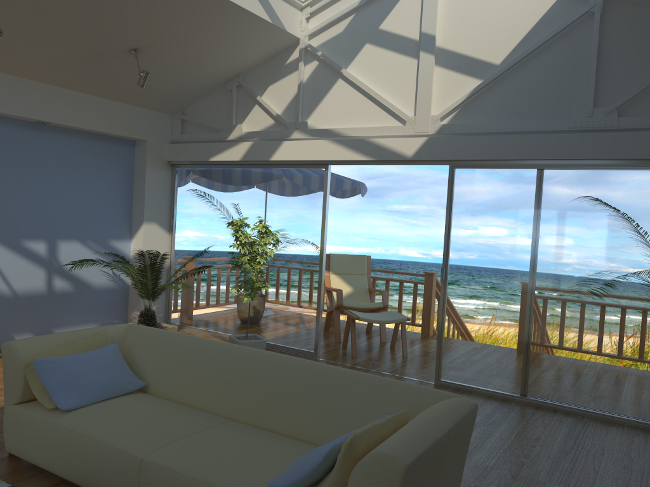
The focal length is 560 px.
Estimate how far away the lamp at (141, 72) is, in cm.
522.2
